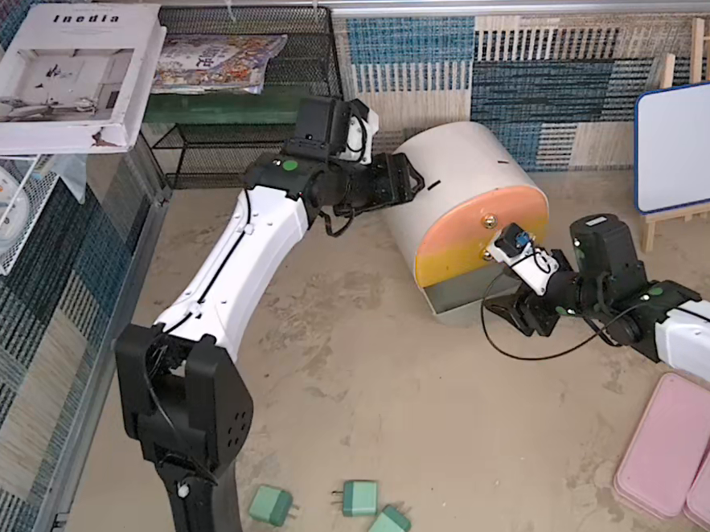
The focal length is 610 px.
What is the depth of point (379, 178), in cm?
77.7
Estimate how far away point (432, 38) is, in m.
1.038
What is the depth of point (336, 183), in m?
0.684
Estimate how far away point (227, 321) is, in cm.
51.6
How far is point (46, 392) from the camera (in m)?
0.907
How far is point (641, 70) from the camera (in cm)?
109.7
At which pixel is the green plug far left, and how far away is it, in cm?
(273, 505), 82.0 cm
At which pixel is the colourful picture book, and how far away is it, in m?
(194, 63), 0.859 m
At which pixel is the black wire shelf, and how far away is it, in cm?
(198, 140), 117.9 cm
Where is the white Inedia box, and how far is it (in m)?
(80, 79), 0.762 m
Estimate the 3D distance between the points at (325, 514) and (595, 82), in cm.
84.7
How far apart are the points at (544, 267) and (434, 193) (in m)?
0.222
